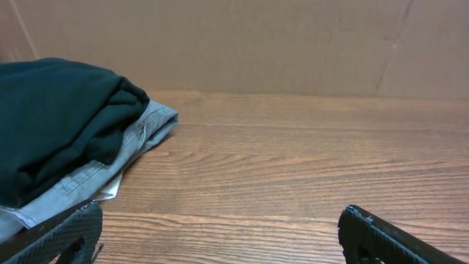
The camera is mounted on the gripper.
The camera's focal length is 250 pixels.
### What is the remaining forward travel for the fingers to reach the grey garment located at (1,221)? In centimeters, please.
That'd be 11.0cm.

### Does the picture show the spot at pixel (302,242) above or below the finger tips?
In the picture, the spot at pixel (302,242) is below the finger tips.

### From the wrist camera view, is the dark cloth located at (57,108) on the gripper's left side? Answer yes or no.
yes

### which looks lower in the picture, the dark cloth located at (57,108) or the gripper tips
The gripper tips are lower in the picture.

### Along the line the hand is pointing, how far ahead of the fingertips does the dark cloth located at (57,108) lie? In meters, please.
0.181m ahead.

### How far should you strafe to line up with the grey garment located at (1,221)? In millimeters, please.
221mm to the left or so.

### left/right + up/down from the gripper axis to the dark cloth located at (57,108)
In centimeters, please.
Shift 18.0cm to the left and 3.0cm down.

